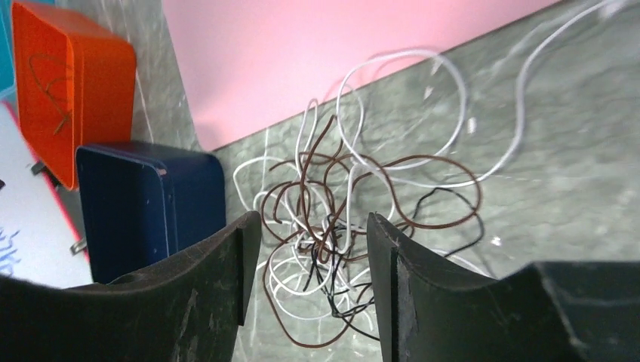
Q1. Horizontal direction for moving the orange tray at (74,59) to the navy tray at (174,209)? (left/right)
Format: JSON
A1. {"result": "right"}

Q2. From the orange tray at (74,59), is the navy tray at (174,209) down or up in the frame? Format: JSON
A2. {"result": "down"}

